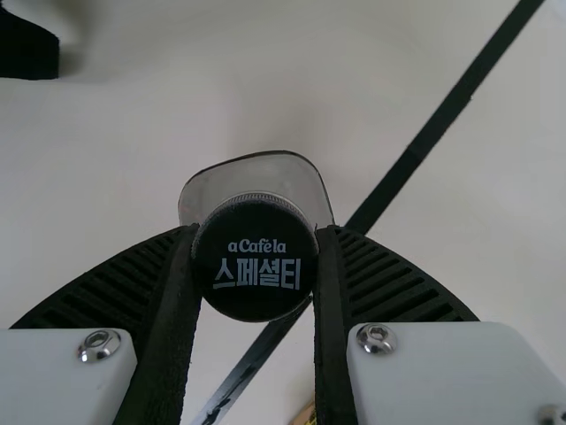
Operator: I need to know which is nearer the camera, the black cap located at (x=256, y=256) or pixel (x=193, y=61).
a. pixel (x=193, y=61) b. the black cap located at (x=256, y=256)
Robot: b
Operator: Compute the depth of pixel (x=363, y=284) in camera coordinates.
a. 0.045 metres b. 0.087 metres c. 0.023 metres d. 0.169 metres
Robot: b
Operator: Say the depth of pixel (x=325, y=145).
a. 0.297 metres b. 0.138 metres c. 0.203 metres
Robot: a
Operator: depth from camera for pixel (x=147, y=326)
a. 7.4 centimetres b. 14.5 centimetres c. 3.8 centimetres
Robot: a
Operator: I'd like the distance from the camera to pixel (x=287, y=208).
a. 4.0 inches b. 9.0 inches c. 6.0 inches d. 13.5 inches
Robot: a
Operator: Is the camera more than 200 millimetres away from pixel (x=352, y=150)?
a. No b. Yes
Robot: b
